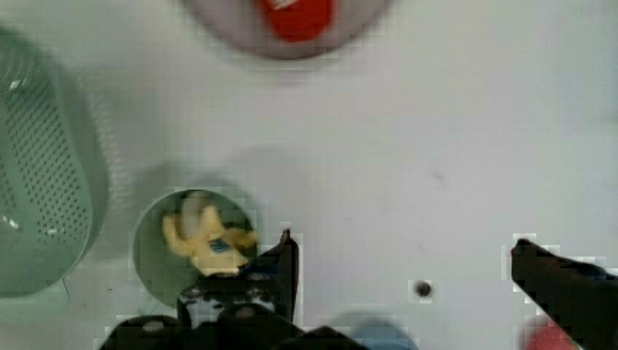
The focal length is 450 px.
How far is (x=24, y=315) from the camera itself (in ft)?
1.497

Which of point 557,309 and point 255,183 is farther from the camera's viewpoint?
point 255,183

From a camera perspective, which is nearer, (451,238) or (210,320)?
(210,320)

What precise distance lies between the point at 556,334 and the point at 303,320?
24.4cm

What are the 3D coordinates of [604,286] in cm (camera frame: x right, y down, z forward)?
(7.8, 3.1, 12.2)

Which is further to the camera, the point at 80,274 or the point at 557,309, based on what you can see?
the point at 80,274

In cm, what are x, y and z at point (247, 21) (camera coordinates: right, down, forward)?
(-6.8, -15.1, 45.4)

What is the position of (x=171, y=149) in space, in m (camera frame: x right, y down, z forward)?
(-0.145, -0.022, 0.454)

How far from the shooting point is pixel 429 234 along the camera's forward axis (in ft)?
1.472

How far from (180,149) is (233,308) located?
0.373m

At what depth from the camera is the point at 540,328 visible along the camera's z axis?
17.36 inches

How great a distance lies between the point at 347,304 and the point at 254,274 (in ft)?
1.133

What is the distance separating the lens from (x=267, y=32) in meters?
0.455

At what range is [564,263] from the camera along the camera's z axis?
140 millimetres

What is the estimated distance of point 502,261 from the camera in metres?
0.447

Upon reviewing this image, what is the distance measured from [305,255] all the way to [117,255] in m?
0.190

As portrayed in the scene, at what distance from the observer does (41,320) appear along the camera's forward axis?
45.5 centimetres

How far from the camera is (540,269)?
0.151 meters

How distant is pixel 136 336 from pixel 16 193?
429mm

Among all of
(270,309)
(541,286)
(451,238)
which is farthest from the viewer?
(451,238)

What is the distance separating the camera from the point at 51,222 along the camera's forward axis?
1.433 ft

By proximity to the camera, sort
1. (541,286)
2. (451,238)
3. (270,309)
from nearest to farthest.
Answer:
(270,309)
(541,286)
(451,238)
